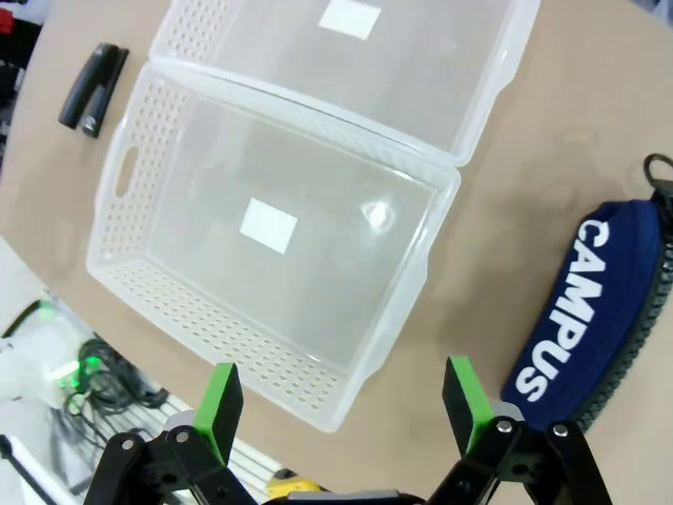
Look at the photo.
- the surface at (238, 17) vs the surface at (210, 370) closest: The surface at (238, 17)
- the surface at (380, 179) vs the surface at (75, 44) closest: The surface at (380, 179)
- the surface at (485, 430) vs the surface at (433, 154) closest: The surface at (485, 430)
